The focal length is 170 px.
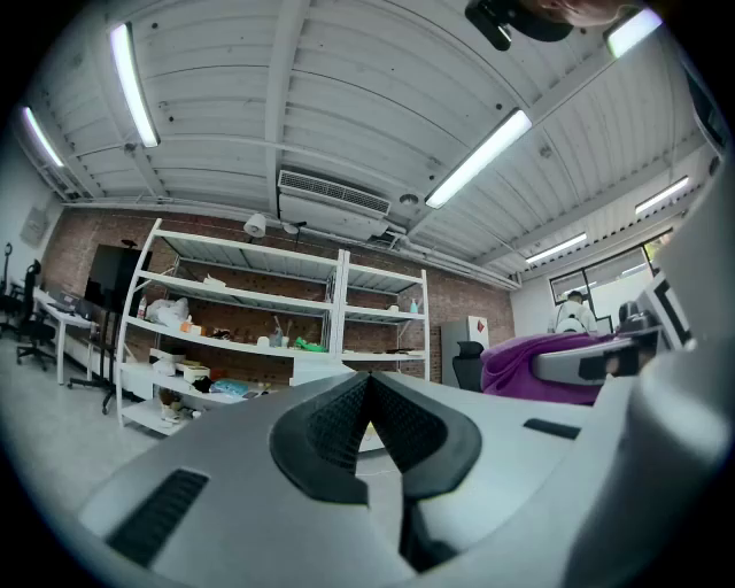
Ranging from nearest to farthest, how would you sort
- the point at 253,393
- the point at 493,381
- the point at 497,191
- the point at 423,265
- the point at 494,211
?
1. the point at 493,381
2. the point at 253,393
3. the point at 497,191
4. the point at 494,211
5. the point at 423,265

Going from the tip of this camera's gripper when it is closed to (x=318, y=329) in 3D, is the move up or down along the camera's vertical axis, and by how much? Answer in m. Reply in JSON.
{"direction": "down", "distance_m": 0.422}

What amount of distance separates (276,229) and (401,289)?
193.0cm

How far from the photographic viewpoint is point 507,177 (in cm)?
153.2

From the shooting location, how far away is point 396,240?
2.502 meters

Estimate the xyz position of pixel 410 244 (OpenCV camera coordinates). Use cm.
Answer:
(61.5, -66.0, 241.9)

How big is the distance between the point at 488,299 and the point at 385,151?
3.853m

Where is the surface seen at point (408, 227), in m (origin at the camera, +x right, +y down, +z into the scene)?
(0.616, -0.945, 2.533)

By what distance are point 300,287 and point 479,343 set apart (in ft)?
7.080

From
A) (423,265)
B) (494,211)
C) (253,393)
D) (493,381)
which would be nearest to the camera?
(493,381)

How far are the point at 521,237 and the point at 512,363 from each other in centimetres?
372.7

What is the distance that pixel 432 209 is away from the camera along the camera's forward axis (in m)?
2.021

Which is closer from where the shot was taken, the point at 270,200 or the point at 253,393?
the point at 253,393

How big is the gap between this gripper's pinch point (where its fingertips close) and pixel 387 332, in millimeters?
2349

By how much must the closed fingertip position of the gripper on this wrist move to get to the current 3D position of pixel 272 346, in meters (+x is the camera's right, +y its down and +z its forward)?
(-0.825, 0.434, 1.236)

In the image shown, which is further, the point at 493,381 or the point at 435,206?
the point at 435,206

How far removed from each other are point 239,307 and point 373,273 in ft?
5.160

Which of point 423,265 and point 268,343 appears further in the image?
point 423,265

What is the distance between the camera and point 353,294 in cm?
233.1

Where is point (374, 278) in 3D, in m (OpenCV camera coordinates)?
(0.082, -0.130, 2.004)

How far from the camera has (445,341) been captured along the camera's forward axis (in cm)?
255.6

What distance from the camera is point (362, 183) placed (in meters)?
1.894

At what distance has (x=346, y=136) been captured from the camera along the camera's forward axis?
1.344m

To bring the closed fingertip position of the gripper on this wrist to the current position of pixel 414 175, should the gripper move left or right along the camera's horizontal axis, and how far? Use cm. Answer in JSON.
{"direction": "right", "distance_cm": 51.7}

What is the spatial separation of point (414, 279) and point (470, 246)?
6.421ft

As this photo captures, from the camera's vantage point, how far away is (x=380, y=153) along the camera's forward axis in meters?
1.518

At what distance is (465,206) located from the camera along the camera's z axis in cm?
210.2
